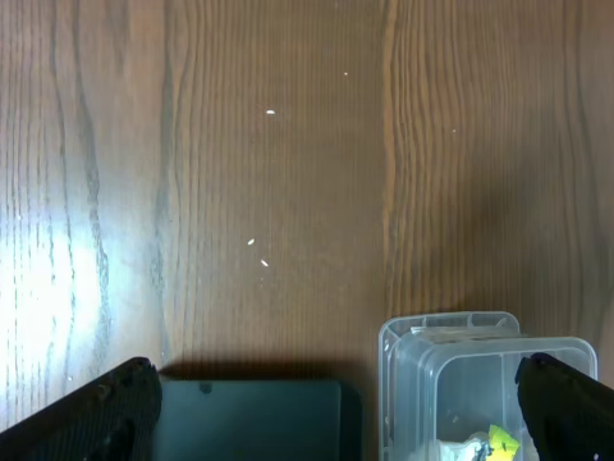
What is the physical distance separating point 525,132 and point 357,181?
0.185 m

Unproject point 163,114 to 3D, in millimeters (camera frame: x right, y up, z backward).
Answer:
(-120, 97, -358)

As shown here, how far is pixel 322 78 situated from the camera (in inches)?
14.89

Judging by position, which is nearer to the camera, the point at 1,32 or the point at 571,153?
the point at 1,32

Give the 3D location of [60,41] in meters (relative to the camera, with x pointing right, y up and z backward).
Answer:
(-0.198, 0.152, -0.348)

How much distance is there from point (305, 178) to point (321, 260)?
7.5 centimetres

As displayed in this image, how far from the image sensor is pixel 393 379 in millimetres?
372

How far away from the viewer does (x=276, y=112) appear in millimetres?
371

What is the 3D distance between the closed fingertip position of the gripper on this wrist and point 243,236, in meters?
0.277

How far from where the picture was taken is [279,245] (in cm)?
36.8

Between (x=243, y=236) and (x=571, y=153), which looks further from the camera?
(x=571, y=153)

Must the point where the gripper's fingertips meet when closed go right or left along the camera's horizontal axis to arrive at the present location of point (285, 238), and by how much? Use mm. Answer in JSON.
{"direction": "left", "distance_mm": 24}

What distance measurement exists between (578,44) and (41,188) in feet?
1.741

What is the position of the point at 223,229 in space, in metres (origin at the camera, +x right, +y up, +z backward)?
(-0.071, 0.000, -0.361)

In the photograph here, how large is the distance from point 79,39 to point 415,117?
29.4 cm

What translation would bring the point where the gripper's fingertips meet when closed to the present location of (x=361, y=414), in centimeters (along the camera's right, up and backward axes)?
(4.3, -13.1, -27.4)

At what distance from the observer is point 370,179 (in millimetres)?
382

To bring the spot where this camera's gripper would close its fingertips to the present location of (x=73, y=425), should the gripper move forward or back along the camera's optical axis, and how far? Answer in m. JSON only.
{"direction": "back", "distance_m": 0.026}

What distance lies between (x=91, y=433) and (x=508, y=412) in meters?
0.415

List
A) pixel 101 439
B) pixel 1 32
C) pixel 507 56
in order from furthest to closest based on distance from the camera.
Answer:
pixel 507 56 > pixel 1 32 > pixel 101 439

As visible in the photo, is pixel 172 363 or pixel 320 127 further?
pixel 320 127

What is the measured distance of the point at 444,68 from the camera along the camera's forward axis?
39.6 cm

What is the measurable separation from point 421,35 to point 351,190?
0.551 ft

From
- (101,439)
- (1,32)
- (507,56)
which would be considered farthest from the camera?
(507,56)

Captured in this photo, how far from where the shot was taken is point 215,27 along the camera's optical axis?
1.201 feet

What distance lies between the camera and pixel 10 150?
341 mm

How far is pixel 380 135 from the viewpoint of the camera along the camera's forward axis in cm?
38.4
